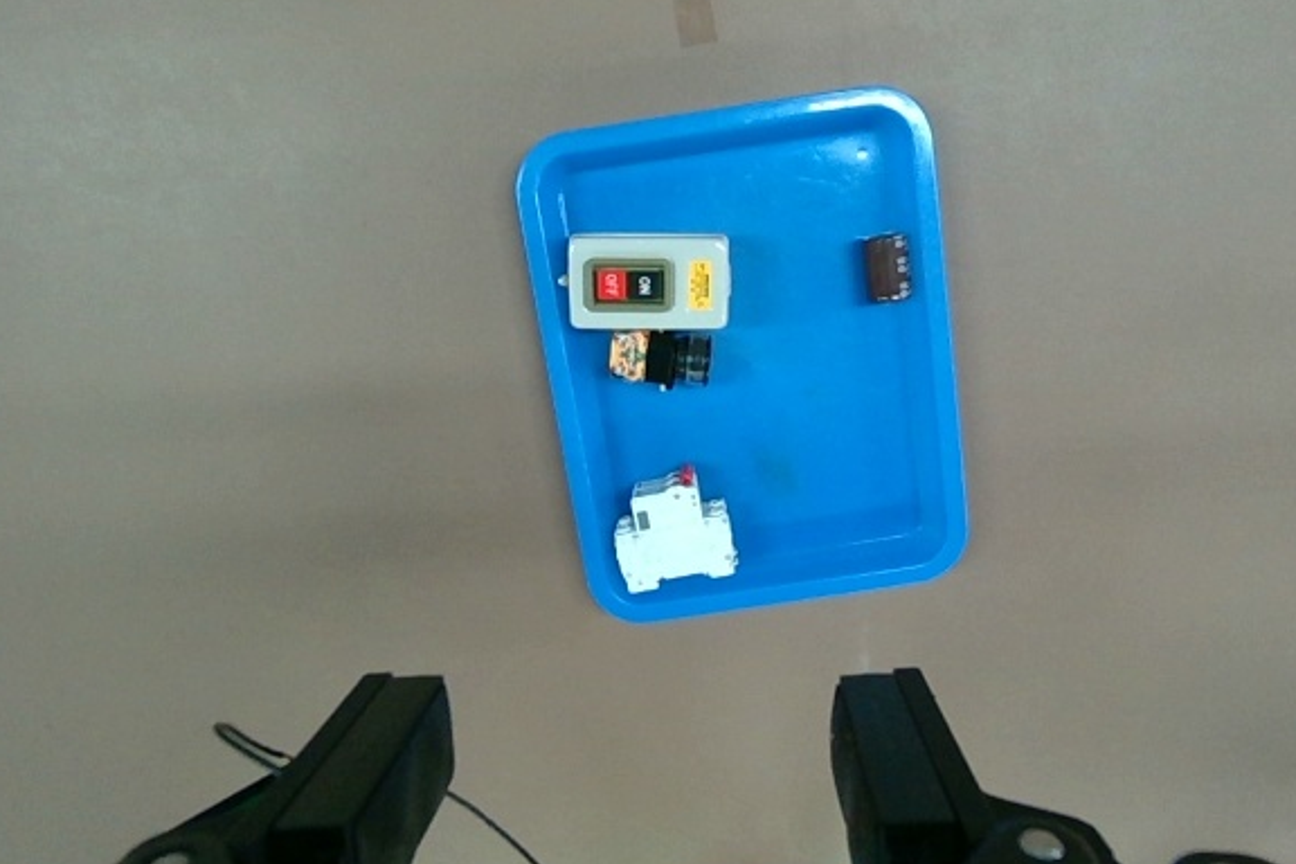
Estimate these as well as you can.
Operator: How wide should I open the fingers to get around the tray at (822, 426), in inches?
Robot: My estimate is 10.2 in.
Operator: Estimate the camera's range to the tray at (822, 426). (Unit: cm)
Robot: About 59.9 cm.
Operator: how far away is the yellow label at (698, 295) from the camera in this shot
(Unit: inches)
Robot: Looks like 20.8 in.
